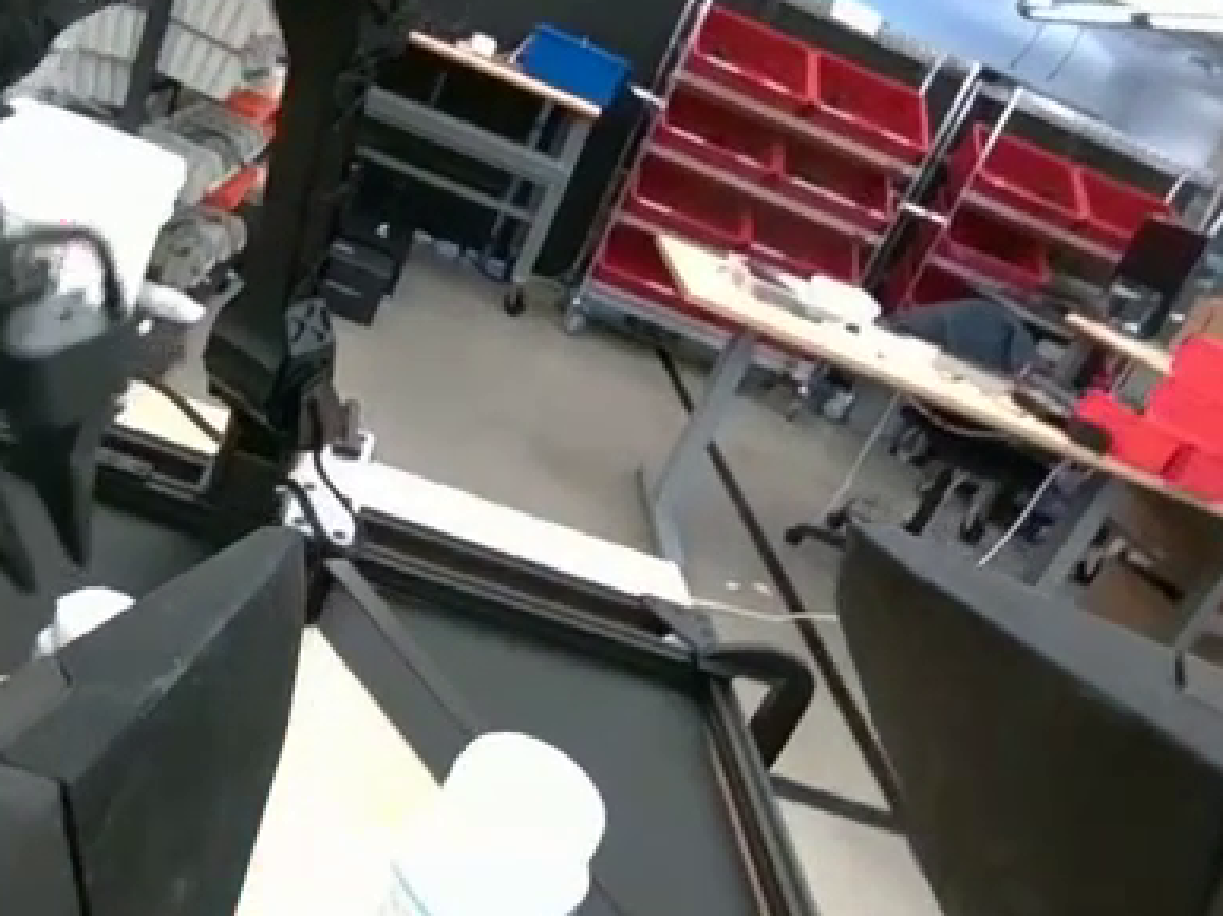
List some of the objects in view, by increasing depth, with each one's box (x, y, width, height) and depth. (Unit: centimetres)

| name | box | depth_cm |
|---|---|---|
| red storage bin | [1077, 390, 105, 82] | 261.2 |
| black office chair | [783, 298, 266, 247] | 308.5 |
| blue bin | [516, 25, 111, 83] | 420.0 |
| red storage bin | [653, 92, 130, 92] | 438.5 |
| red storage bin | [684, 10, 130, 101] | 438.8 |
| red shelving rack | [580, 10, 352, 320] | 440.4 |
| red storage bin | [627, 155, 124, 95] | 440.8 |
| red storage bin | [783, 139, 114, 92] | 445.5 |
| red storage bin | [751, 203, 111, 79] | 445.7 |
| red storage bin | [808, 51, 124, 114] | 447.1 |
| red storage bin | [1080, 171, 95, 79] | 461.3 |
| red storage bin | [951, 124, 133, 104] | 462.8 |
| red storage bin | [935, 216, 114, 76] | 464.3 |

